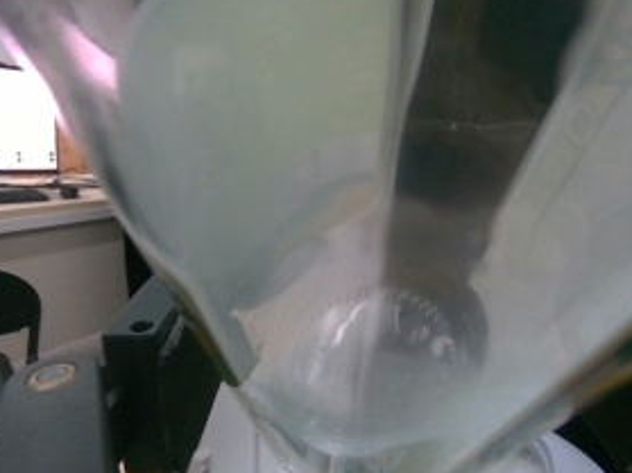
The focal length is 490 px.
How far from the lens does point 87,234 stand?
1666 millimetres

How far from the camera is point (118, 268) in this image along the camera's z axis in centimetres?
178.7

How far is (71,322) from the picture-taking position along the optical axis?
1.678 m

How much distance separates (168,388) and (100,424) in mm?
17

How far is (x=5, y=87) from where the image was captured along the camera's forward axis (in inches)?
63.88

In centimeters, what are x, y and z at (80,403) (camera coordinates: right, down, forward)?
(-2.9, 2.0, 6.1)

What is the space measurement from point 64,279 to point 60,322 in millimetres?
146

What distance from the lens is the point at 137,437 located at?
0.075 m

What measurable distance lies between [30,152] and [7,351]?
2.234 feet

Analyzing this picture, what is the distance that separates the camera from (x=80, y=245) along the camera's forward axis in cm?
165.3

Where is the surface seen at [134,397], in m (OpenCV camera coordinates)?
(-0.027, 0.024, 0.073)

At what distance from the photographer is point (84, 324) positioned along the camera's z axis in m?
1.721

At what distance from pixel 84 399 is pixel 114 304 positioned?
6.192ft

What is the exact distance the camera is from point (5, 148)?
5.444 ft

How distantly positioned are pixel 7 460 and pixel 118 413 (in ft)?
0.058

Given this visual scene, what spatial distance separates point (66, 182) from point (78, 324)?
52.0cm

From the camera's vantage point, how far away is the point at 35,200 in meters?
1.577

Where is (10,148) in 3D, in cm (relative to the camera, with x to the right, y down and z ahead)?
(-102.1, -29.5, 167.2)
